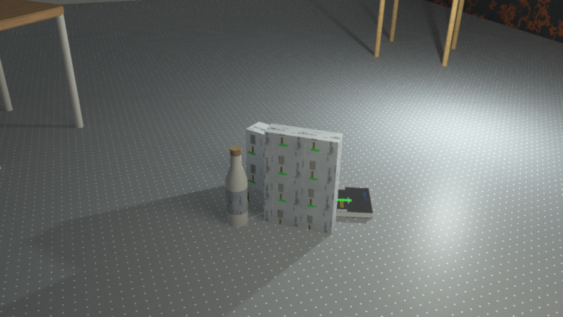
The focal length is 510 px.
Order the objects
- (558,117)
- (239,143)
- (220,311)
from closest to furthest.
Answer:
(220,311), (239,143), (558,117)

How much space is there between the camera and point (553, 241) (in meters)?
1.38

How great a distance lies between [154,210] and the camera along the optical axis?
147.9cm

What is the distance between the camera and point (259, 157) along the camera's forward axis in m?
1.53

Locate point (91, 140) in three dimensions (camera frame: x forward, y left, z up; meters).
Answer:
(1.877, 0.704, 0.066)

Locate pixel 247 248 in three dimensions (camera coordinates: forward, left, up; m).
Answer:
(1.331, 0.088, -0.235)

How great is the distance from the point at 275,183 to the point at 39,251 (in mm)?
634

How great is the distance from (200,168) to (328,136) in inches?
22.65

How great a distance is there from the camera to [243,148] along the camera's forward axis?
1841mm

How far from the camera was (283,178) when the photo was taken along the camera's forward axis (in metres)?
1.36

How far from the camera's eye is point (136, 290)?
3.886ft

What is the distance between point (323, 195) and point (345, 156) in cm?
48.6

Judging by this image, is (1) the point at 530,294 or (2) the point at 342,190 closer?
(1) the point at 530,294

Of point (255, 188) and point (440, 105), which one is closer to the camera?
point (255, 188)

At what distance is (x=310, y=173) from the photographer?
1327mm

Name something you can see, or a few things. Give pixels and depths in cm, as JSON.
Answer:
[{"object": "bottle", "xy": [236, 190], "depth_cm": 135.8}, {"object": "box", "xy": [301, 177], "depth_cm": 133.9}]

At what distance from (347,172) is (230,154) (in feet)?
1.70

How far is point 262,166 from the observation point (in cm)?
153.8
